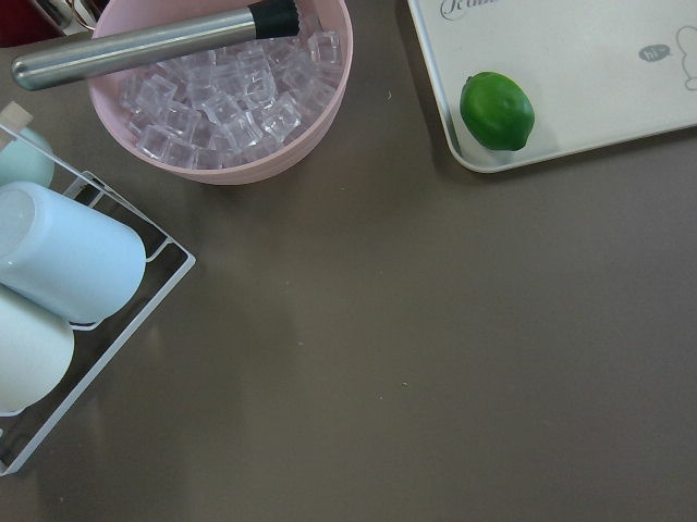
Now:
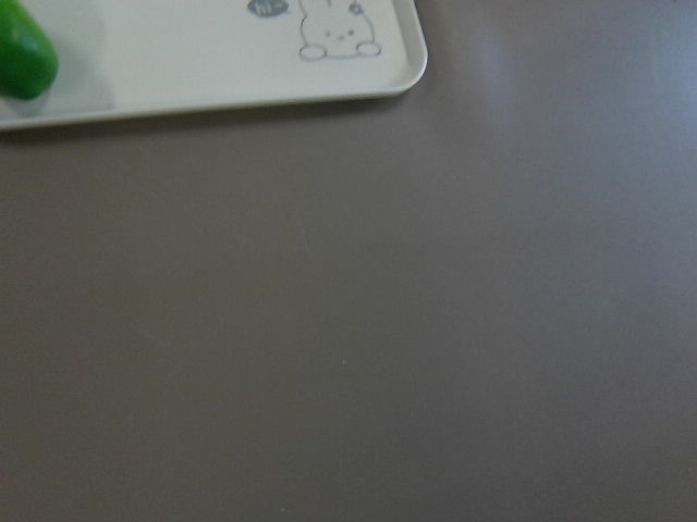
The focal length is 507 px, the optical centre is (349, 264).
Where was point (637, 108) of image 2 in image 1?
out of view
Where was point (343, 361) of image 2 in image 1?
out of view
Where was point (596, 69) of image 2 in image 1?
out of view
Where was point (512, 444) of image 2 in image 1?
out of view
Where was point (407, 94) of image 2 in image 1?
out of view
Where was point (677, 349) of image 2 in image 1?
out of view
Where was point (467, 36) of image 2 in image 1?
out of view
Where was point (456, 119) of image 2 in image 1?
out of view
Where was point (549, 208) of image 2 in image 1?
out of view
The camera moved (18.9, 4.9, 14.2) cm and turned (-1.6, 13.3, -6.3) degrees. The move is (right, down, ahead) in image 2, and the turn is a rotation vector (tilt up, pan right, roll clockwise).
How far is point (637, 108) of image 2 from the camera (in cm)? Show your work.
Match in image 1: out of view, so can't triangulate
Depth by eye ≈ 37.4 cm
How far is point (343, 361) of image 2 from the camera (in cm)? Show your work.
Match in image 1: out of view, so can't triangulate
Depth by eye ≈ 30.0 cm
